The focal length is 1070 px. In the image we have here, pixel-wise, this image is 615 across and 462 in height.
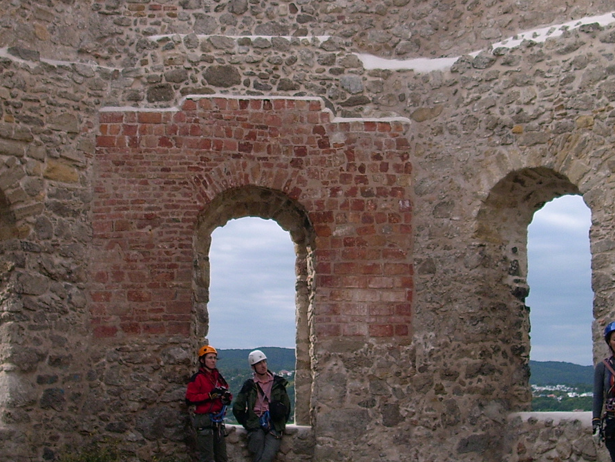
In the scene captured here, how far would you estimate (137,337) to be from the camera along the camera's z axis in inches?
417

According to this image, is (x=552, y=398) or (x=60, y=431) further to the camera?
(x=552, y=398)

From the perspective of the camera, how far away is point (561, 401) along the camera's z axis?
513 inches

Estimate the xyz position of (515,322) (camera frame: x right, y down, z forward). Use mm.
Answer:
(2125, 931, 10935)

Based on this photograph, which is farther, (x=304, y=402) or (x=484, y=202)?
(x=304, y=402)

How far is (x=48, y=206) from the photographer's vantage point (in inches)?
415

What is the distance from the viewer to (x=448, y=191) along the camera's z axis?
10925 millimetres

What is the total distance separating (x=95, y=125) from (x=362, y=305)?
330 centimetres

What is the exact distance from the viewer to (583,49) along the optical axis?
1023cm

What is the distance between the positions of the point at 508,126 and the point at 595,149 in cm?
96

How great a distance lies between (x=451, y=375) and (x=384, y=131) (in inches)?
103

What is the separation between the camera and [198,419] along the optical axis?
10.2 metres

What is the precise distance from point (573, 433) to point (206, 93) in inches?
196

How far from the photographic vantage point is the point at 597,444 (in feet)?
31.6

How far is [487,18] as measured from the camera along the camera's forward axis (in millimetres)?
11121

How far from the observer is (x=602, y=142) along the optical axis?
394 inches

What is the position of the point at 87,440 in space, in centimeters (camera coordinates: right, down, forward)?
(-211, 200, 1037)

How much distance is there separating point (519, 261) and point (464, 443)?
6.37ft

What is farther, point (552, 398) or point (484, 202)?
point (552, 398)

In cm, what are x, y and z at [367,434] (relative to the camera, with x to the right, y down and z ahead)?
(59, 199, 1058)

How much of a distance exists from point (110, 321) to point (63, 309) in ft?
1.54
